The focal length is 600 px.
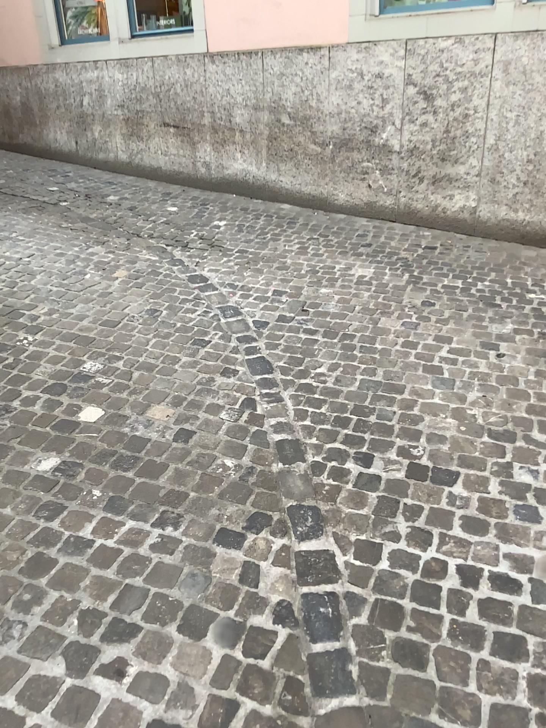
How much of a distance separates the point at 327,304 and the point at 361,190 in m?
1.80

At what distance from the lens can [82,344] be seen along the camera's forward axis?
3.04 m

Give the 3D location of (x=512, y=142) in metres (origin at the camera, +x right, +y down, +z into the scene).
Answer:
(1.64, -1.46, 4.11)

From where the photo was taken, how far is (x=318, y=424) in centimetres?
245

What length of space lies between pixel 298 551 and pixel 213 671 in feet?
1.49

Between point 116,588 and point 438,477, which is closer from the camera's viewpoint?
point 116,588

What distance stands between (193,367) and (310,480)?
96cm

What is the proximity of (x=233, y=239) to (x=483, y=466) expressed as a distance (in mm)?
2877

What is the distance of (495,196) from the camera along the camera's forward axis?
169 inches

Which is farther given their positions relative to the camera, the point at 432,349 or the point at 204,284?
the point at 204,284

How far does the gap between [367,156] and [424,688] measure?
4.11 meters

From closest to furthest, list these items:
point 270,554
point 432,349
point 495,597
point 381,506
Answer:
point 495,597 < point 270,554 < point 381,506 < point 432,349

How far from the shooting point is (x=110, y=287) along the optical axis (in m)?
3.66

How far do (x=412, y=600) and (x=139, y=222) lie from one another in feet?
12.8

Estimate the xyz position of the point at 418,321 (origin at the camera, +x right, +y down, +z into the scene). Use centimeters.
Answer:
(78, -19, 323)

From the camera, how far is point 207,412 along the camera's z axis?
99.6 inches

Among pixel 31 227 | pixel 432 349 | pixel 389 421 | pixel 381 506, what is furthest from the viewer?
pixel 31 227

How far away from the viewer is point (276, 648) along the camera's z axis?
61.7 inches

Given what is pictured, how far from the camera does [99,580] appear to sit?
69.4 inches

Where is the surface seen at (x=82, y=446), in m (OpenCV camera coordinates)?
(-0.73, 0.35, 2.32)

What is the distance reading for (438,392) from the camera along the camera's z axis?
2600mm

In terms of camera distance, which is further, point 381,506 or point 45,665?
point 381,506

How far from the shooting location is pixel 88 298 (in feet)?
11.5
